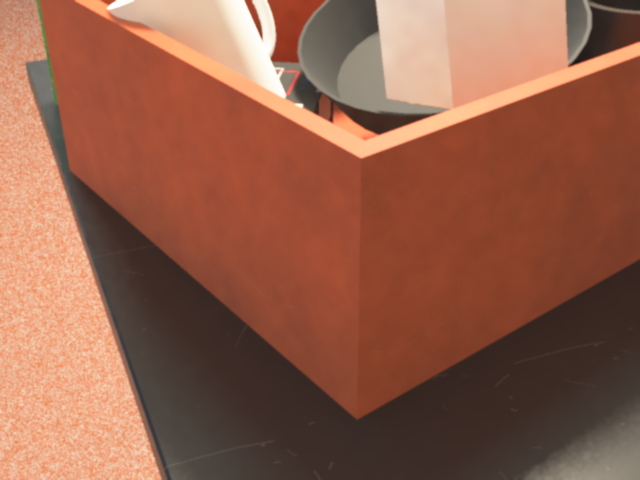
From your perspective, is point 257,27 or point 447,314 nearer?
point 447,314

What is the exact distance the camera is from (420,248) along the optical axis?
1.568ft

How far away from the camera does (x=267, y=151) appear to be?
48.8 cm

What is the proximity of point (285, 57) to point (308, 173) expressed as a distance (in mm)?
422

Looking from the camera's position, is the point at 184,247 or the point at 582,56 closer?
the point at 184,247

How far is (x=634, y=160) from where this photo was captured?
58.2 cm

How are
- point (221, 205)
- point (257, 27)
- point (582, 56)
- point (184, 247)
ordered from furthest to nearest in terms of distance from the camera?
point (257, 27)
point (582, 56)
point (184, 247)
point (221, 205)

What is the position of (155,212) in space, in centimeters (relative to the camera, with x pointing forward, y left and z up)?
(65.1, 12.3, 2.0)

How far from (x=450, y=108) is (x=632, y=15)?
0.22 meters

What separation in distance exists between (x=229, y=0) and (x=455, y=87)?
0.17 metres

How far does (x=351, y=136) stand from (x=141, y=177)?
258 mm

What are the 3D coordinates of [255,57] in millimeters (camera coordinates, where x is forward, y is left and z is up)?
(624, 46, 130)

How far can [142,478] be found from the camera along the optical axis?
4.470ft

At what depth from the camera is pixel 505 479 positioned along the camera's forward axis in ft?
1.54

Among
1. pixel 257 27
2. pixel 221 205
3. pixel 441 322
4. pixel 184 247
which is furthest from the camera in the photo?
pixel 257 27

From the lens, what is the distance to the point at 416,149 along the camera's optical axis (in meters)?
0.44

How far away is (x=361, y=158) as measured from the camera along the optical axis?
419mm

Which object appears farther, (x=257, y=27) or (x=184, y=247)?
(x=257, y=27)

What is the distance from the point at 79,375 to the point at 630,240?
117.3cm

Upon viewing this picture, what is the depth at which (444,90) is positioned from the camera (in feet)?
1.95

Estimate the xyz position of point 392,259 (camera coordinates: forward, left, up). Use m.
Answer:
(0.467, -0.039, -0.010)

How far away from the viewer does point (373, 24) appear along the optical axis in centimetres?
80.9

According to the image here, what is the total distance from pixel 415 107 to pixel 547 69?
0.422ft
